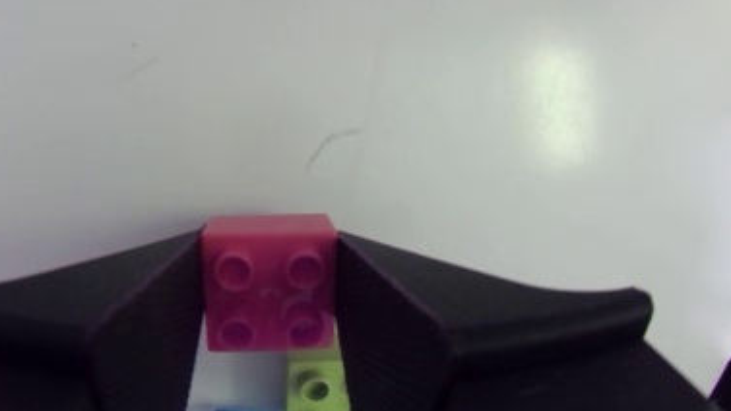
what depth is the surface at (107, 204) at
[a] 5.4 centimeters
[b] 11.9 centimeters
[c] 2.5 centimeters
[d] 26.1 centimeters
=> b
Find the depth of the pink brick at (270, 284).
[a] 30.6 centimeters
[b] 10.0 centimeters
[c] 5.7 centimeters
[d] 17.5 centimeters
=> b
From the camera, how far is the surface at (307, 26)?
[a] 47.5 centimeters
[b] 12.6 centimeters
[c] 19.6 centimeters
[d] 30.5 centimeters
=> b
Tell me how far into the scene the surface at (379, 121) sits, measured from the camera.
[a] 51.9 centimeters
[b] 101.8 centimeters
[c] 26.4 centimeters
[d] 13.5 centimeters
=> d
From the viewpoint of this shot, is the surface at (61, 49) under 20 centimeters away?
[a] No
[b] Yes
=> b
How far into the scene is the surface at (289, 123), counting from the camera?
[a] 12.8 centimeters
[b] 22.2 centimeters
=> a
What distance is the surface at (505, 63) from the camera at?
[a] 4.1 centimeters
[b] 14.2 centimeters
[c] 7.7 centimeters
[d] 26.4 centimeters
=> b
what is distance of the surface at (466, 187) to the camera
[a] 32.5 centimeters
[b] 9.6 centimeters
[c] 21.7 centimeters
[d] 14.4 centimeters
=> d
